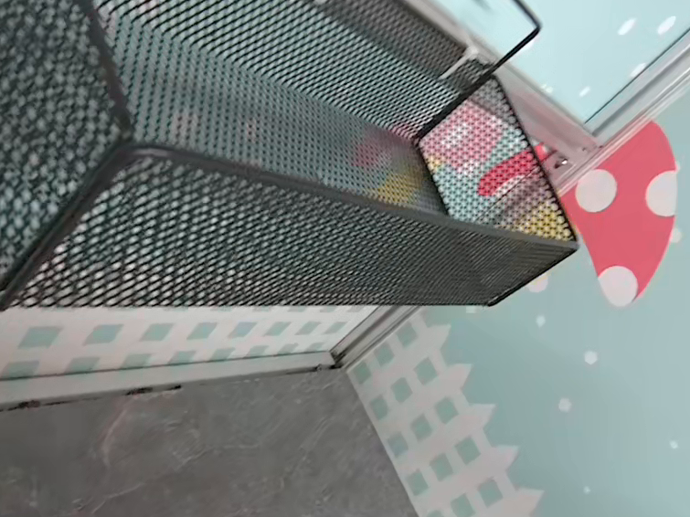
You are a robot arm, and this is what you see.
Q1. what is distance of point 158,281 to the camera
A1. 22.2cm.

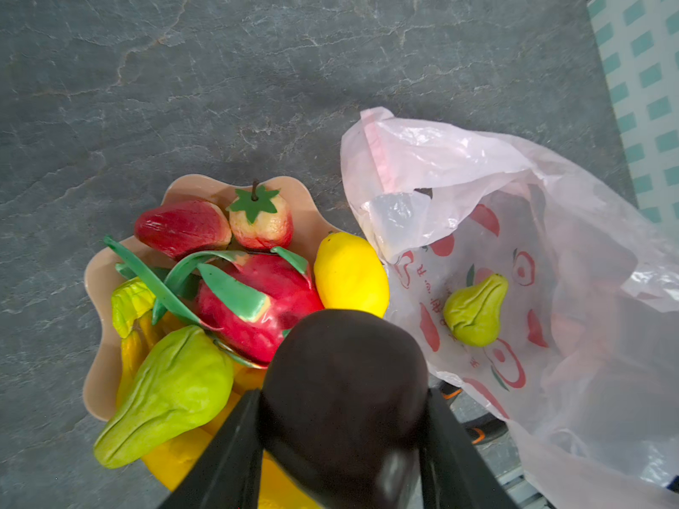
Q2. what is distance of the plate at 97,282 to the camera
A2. 22.6cm.

